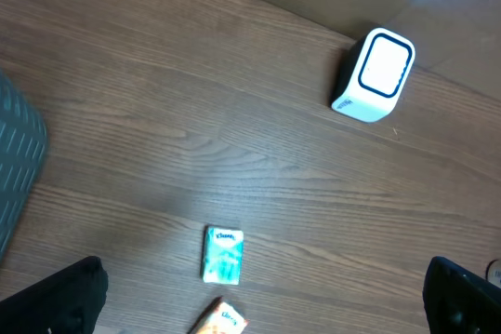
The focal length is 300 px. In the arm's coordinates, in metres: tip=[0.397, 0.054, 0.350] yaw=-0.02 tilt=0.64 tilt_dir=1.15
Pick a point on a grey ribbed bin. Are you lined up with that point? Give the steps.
Grey ribbed bin: at (0, 130)
Spot straight below the gripper: (181, 219)
Offset right in the picture ≈ -0.161 m
Offset up in the picture ≈ 0.080 m
Picture right, in the arm's axes = (cos(yaw), sin(yaw)) = (cos(-0.02), sin(-0.02)) = (1.000, -0.020)
Picture up, in the arm's axes = (-sin(yaw), cos(yaw)) = (0.020, 1.000)
Move = offset right × picture right + offset up × picture up = -0.161 × (1.000, -0.020) + 0.080 × (0.020, 1.000) = (-0.159, 0.083) m
New position = tip + move = (0.397, 0.054) + (-0.159, 0.083) = (0.238, 0.137) m
Distance to move = √((-0.159)² + 0.083²) = 0.179 m
Lined up (within 0.02 m)? 0.179 ≥ 0.02, so no
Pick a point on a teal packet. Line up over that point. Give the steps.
Teal packet: at (223, 251)
Spot straight below the gripper: (181, 219)
Offset right in the picture ≈ 0.056 m
Offset up in the picture ≈ -0.043 m
Picture right, in the arm's axes = (cos(yaw), sin(yaw)) = (cos(-0.02), sin(-0.02)) = (1.000, -0.020)
Picture up, in the arm's axes = (-sin(yaw), cos(yaw)) = (0.020, 1.000)
Move = offset right × picture right + offset up × picture up = 0.056 × (1.000, -0.020) + (-0.043) × (0.020, 1.000) = (0.055, -0.044) m
New position = tip + move = (0.397, 0.054) + (0.055, -0.044) = (0.452, 0.010) m
Distance to move = √(0.055² + (-0.044)²) = 0.070 m
Lined up to begin with (within 0.02 m)? 0.070 ≥ 0.02, so no
